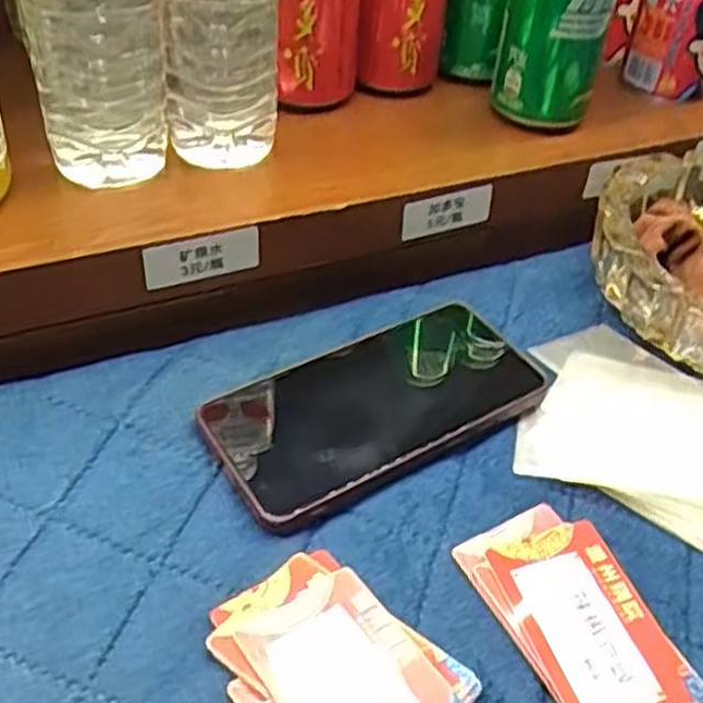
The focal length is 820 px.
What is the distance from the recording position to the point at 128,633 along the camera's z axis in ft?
1.03

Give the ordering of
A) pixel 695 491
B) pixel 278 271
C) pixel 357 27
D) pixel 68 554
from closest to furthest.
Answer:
pixel 68 554
pixel 695 491
pixel 278 271
pixel 357 27

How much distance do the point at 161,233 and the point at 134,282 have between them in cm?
2.9

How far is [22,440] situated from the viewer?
0.38 metres

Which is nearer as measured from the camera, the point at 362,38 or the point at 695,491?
the point at 695,491

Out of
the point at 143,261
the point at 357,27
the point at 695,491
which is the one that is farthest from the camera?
the point at 357,27

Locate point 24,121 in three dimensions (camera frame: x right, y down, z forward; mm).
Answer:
(-184, -130, 462)

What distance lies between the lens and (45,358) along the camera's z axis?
42.7 cm

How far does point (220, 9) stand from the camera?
42.2 centimetres

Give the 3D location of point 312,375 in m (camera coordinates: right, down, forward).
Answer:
(-0.034, 0.021, 0.721)

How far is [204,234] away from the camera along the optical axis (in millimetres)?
413

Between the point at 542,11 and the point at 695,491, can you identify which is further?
the point at 542,11

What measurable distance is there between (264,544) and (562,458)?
144 millimetres

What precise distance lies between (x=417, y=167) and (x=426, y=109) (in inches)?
2.85

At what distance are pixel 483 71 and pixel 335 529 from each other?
0.35m

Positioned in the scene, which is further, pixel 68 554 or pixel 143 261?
pixel 143 261

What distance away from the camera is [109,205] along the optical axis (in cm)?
42.2

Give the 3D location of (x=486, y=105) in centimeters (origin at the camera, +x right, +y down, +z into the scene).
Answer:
(9.3, -16.9, 54.9)

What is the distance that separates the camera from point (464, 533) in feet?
1.16

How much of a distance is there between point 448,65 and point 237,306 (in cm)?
23.7

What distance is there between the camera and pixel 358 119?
0.51 meters

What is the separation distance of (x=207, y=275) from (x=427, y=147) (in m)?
0.16

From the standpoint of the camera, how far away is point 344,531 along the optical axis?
0.35 metres
